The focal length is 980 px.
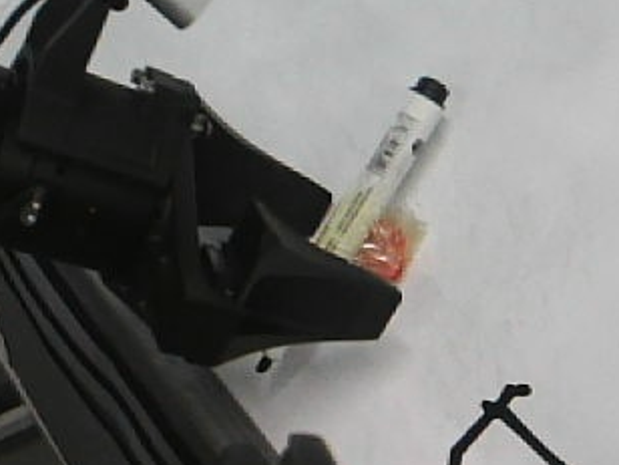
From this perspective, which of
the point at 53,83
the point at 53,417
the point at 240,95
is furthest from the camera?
the point at 53,417

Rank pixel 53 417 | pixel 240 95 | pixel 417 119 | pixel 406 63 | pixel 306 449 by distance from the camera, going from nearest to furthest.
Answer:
pixel 306 449, pixel 417 119, pixel 406 63, pixel 240 95, pixel 53 417

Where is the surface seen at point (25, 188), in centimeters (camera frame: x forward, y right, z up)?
(29.3, -8.5, 1.3)

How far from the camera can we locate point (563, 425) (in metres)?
0.320

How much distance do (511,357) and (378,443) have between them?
5.9 cm

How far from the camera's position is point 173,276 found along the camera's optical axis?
0.295 m

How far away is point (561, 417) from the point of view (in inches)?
12.63

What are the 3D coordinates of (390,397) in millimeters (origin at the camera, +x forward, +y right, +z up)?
(358, 30, -60)

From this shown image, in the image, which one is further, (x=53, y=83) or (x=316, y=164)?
(x=316, y=164)

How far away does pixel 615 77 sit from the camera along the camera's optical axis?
0.339m

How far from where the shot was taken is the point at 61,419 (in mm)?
736

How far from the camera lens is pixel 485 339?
34.3cm

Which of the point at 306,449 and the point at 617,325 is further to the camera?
the point at 617,325

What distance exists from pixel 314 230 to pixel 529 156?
0.295 feet

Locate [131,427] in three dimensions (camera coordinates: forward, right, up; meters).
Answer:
(0.589, -0.107, -0.118)

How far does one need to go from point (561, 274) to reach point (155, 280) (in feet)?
0.445

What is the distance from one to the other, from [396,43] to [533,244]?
4.16 inches

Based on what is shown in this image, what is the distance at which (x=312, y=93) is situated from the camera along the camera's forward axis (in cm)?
41.6

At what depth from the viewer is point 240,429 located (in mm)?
391

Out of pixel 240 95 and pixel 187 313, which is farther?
pixel 240 95

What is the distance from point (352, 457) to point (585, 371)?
9.2 cm

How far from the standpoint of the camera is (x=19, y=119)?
0.939ft

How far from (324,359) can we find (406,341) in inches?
1.42
